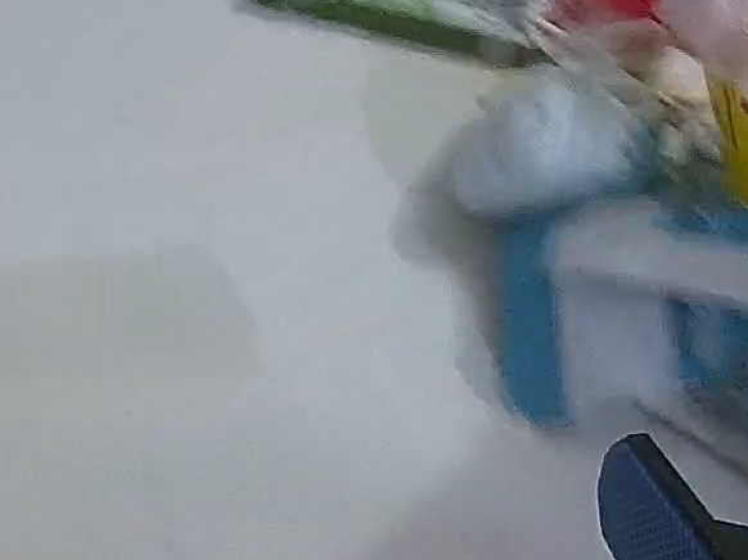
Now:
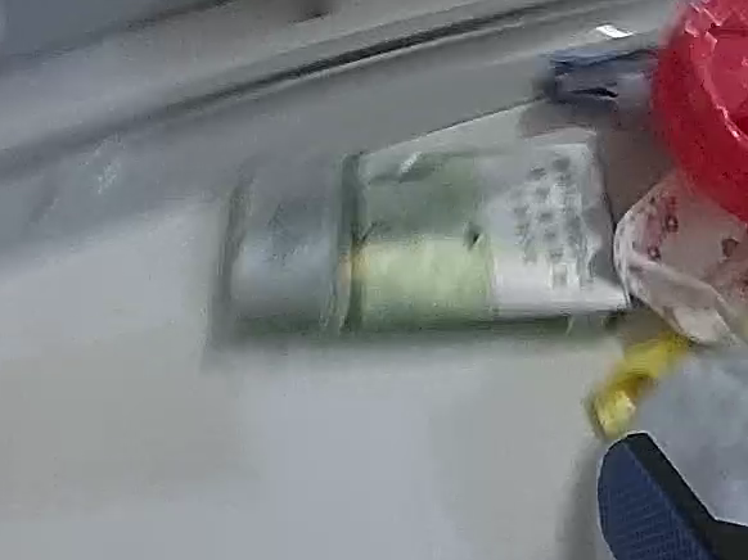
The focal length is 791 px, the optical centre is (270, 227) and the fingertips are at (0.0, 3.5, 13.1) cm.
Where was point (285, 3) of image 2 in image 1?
out of view
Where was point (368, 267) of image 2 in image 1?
out of view
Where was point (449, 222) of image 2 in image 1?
out of view
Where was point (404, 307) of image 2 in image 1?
[372, 0]
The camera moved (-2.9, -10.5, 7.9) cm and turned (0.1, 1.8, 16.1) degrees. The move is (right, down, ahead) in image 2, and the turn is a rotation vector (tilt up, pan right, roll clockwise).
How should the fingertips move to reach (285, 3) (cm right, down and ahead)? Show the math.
Same point in image 1: out of view, so can't triangulate
Depth ≈ 27.7 cm
Right of the camera ≈ 0.6 cm
Down from the camera ≈ -8.1 cm
Offset = (right, down, depth) - fingertips = (0.6, -8.1, 27.7) - (0.0, 3.5, 13.1) = (0.6, -11.6, 14.6) cm
Between the fingers? no
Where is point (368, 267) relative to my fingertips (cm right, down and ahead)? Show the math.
Same point in image 1: out of view, so can't triangulate
Depth ≈ 20.5 cm
Right of the camera = (x - centre x) · depth / focal length = (368 - 270) · 20.5 / 791 = 2.5 cm
Down from the camera = (y - centre y) · depth / focal length = (267 - 227) · 20.5 / 791 = 1.0 cm
Offset = (right, down, depth) - fingertips = (2.5, 1.0, 20.5) - (0.0, 3.5, 13.1) = (2.5, -2.5, 7.4) cm
Between the fingers? no
